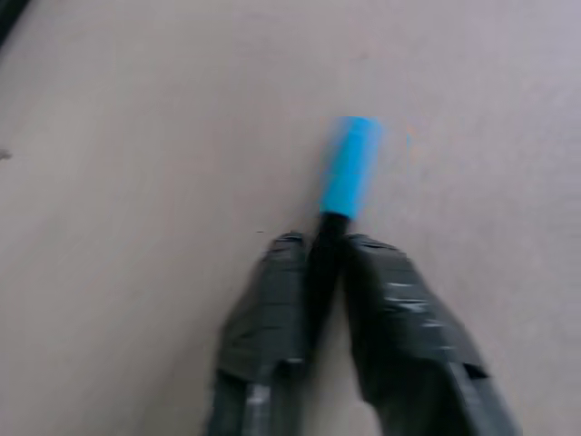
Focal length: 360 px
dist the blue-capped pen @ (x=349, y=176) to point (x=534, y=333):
0.06 m
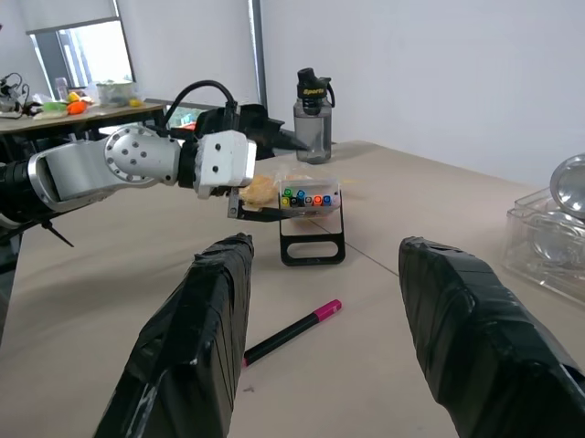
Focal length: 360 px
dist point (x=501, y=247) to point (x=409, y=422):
0.28 m
